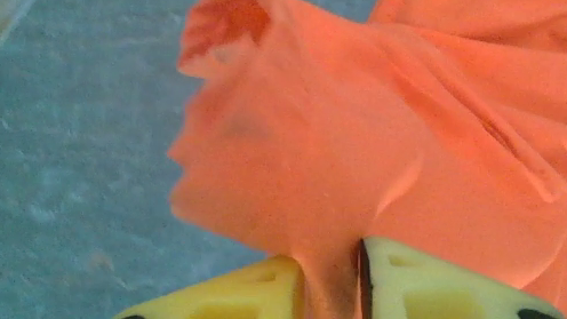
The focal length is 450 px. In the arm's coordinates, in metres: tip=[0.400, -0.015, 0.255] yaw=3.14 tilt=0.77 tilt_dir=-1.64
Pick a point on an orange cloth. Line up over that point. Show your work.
Orange cloth: at (503, 126)
Going straight down, the gripper lands at: (331, 262)
Error right in the image: about 0.133 m
Error up in the image: about 0.081 m
Image right, in the arm's axes = (cos(yaw), sin(yaw)) = (cos(3.14), sin(3.14)) = (-1.000, 0.002)
Image up, in the arm's axes = (-sin(yaw), cos(yaw)) = (-0.002, -1.000)
Move = error right * image right + error up * image up = 0.133 * (-1.000, 0.002) + 0.081 * (-0.002, -1.000) = (-0.133, -0.081) m
Target = tip + move = (0.400, -0.015) + (-0.133, -0.081) = (0.267, -0.096) m
Length of the move = sqrt((-0.133)^2 + (-0.081)^2) = 0.156 m
Already lined up (within 0.02 m)? 0.156 >= 0.02, so no
